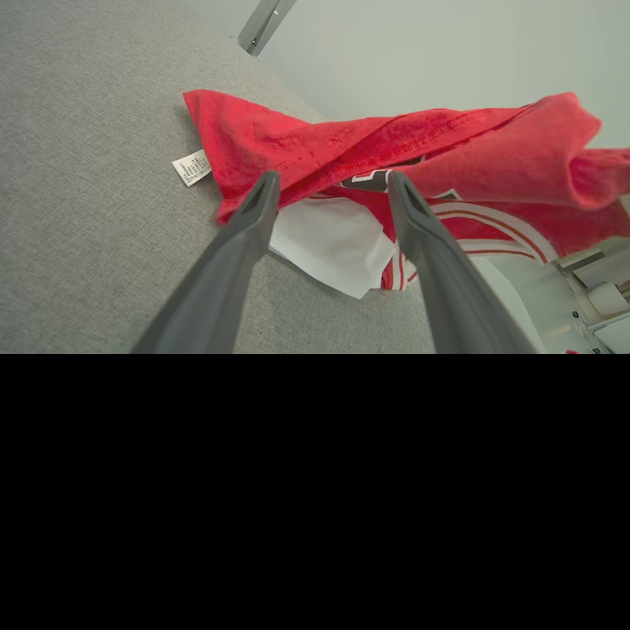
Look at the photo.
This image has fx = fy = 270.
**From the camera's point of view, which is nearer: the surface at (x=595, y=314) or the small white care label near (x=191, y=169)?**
The small white care label near (x=191, y=169).

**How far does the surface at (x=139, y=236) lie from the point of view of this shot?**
Approx. 0.176 m.

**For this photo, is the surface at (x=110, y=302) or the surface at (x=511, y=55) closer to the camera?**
The surface at (x=110, y=302).

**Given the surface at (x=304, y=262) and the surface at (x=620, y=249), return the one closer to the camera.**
The surface at (x=304, y=262).

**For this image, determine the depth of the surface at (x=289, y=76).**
Approx. 0.703 m.

